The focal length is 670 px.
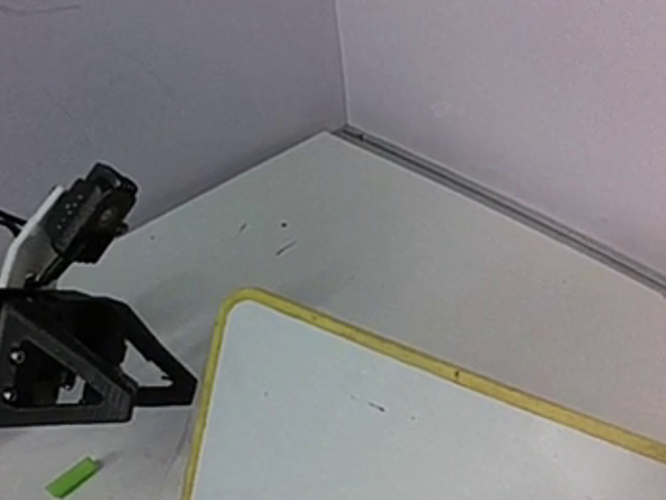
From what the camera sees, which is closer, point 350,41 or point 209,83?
point 209,83

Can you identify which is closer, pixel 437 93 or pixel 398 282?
pixel 398 282

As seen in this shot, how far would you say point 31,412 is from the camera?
303 mm

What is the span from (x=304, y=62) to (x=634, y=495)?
0.68m

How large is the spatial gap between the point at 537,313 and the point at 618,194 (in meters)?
0.15

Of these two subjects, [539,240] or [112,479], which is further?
[539,240]

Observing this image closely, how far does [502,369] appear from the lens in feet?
1.68

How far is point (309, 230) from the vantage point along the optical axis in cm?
68.2

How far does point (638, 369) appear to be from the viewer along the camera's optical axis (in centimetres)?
49.5

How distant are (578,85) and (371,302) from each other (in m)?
0.28

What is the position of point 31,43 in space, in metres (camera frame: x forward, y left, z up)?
(0.565, 0.283, 0.198)

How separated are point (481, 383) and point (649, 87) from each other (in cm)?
39.5

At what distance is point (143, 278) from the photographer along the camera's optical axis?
0.64m

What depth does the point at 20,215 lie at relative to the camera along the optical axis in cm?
63.1

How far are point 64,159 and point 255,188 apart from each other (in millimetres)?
221

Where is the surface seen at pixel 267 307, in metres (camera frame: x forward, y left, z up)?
(0.307, 0.030, -0.027)

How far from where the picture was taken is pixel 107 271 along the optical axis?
2.160ft

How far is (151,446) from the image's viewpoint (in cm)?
47.6

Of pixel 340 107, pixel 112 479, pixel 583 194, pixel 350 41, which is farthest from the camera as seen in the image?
pixel 340 107

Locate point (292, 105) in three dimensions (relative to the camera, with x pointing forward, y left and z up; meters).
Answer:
(0.815, 0.049, 0.181)

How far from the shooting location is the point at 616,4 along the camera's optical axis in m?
0.51

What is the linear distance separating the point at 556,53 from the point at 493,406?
0.44m

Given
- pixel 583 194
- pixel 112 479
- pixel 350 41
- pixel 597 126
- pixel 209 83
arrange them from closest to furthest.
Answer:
pixel 112 479
pixel 597 126
pixel 583 194
pixel 209 83
pixel 350 41
